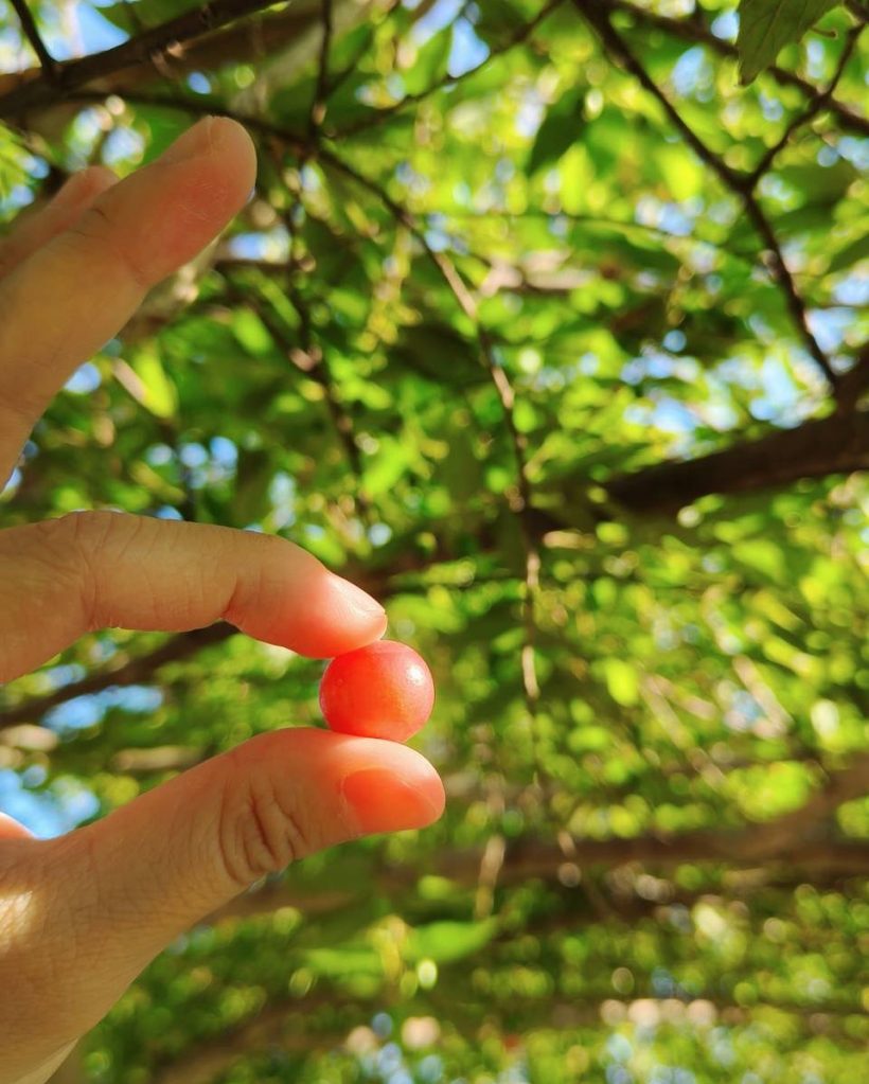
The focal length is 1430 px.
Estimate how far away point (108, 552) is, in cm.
17.5
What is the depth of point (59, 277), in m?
0.19
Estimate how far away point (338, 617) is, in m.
0.18
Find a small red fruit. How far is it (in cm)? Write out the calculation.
Position in the image: (377, 692)
Edges: (320, 697), (433, 687)
Apparent size = √((433 - 320)² + (697 - 687)²) = 113 px
True size ≈ 1.4 cm
Distance = focal length × true size / apparent size = 1430 × 1.4 / 113 = 17.7 cm
